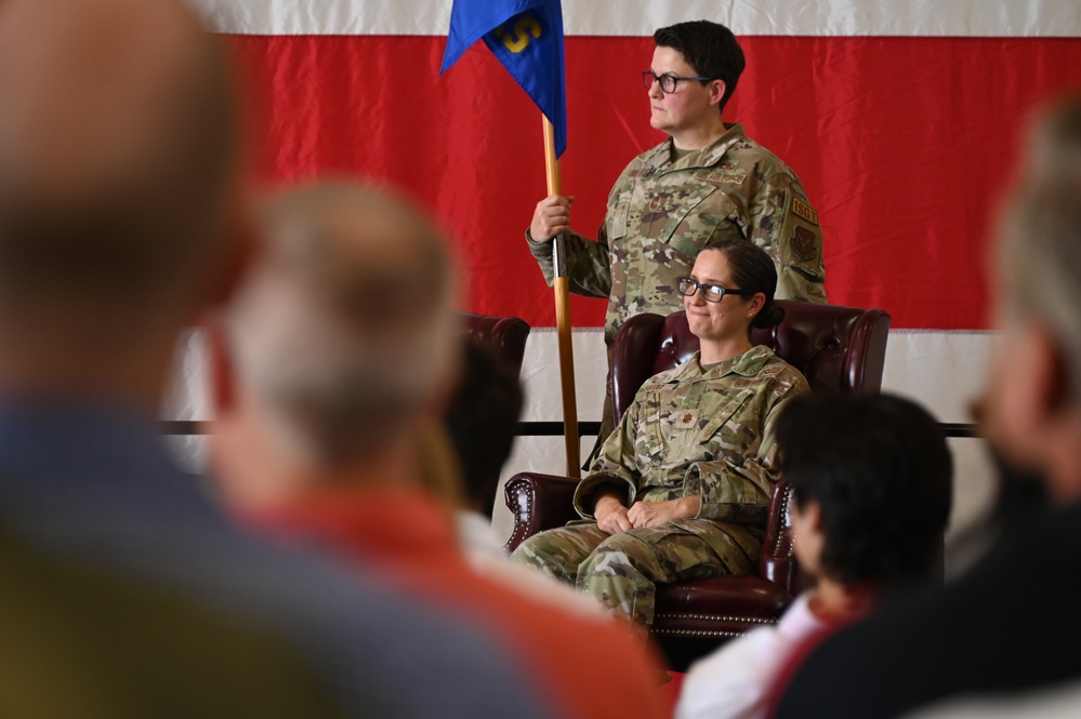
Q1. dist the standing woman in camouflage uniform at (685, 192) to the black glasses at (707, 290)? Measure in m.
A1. 0.50

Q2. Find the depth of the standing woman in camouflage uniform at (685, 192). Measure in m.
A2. 4.79

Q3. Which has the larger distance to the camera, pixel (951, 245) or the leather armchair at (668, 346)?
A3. pixel (951, 245)

